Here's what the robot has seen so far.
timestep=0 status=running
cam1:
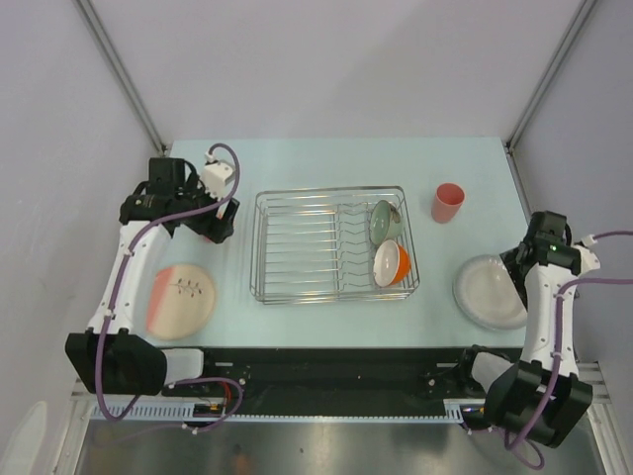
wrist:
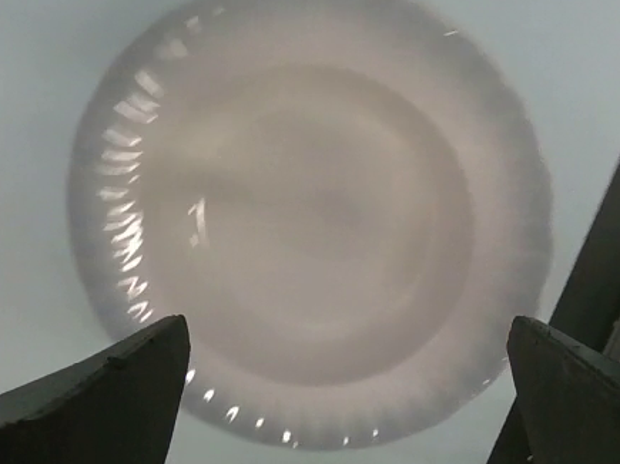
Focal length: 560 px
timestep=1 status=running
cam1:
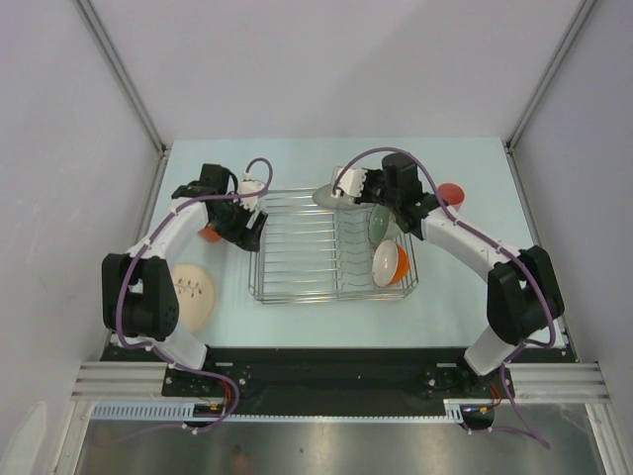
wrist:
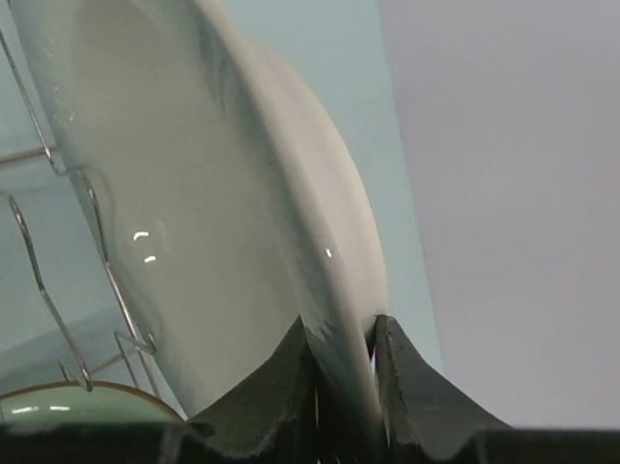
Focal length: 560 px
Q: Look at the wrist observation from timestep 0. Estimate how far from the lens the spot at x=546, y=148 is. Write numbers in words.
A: Twenty-five centimetres.
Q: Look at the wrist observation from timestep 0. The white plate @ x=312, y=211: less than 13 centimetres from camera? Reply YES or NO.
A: NO.
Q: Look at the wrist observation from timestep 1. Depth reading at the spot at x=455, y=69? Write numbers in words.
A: Forty-five centimetres.
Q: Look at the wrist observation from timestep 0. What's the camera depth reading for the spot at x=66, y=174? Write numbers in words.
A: Twenty-nine centimetres.
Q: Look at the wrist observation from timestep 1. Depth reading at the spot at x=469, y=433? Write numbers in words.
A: Seven centimetres.
